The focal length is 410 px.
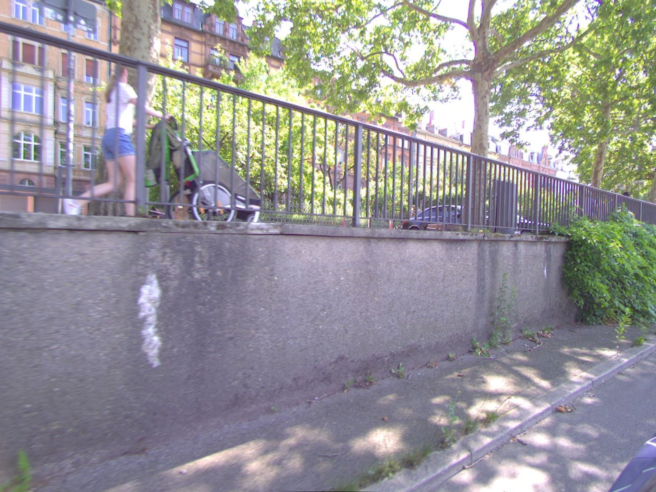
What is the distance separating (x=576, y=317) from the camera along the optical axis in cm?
709

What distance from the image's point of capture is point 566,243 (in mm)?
6840

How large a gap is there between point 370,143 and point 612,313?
20.1ft

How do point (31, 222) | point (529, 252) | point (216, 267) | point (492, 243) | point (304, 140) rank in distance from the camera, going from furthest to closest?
point (529, 252), point (492, 243), point (304, 140), point (216, 267), point (31, 222)

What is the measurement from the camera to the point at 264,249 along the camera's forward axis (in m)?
3.17

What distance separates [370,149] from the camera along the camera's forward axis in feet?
13.4

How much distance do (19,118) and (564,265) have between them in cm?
730

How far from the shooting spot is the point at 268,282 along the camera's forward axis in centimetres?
315

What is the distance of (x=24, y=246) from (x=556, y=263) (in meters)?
6.91

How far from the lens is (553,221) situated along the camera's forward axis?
7.03 meters

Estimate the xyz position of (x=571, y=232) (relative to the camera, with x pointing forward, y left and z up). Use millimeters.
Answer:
(6835, -4127, 227)

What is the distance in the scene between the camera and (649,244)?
8.34 metres

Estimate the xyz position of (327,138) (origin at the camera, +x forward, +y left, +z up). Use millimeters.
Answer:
(3708, 4, 943)

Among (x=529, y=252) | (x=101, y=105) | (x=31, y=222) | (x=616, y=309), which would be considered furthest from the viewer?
(x=616, y=309)

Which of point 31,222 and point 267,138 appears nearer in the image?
point 31,222

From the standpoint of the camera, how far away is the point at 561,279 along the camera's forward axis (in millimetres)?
6718

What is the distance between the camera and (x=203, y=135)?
3.00 metres

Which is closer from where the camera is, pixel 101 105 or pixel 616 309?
pixel 101 105

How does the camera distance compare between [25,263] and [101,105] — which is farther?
[101,105]

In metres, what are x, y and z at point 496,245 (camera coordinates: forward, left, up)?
(5.39, -2.24, 0.01)

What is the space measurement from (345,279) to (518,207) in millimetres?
4271

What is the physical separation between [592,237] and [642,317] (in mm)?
2085

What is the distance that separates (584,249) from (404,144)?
14.2ft
